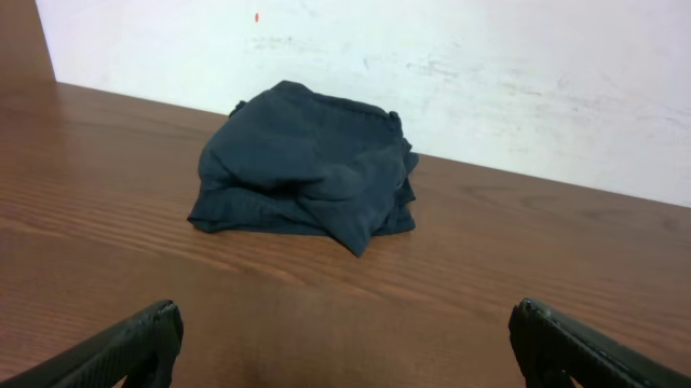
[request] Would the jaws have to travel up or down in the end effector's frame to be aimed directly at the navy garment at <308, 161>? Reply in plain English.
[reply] For pointing at the navy garment at <308, 161>, the required vertical shift in the end effector's frame is down.
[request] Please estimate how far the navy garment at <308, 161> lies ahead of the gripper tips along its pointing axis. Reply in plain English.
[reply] The approach depth from the fingertips to the navy garment at <308, 161> is about 269 millimetres.
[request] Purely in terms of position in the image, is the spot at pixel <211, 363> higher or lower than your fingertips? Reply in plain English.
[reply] The spot at pixel <211, 363> is lower in the image.
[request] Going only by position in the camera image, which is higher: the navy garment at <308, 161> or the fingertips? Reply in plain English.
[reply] The navy garment at <308, 161> is higher in the camera image.
